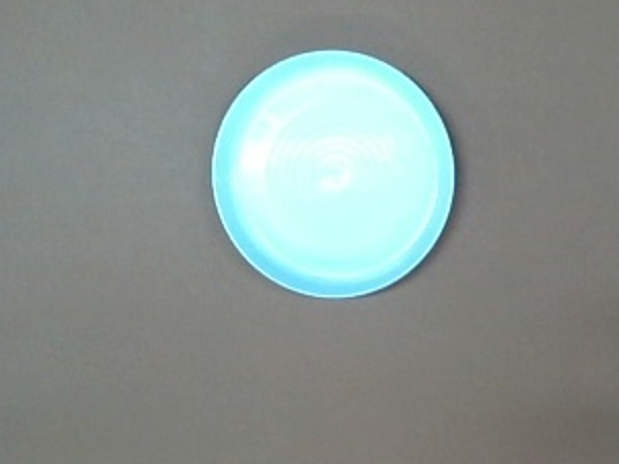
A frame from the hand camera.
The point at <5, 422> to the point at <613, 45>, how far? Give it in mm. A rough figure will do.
579
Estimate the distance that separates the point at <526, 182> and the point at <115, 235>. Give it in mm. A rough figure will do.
330
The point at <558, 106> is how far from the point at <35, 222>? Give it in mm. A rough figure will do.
425
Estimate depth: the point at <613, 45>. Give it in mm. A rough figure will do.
584
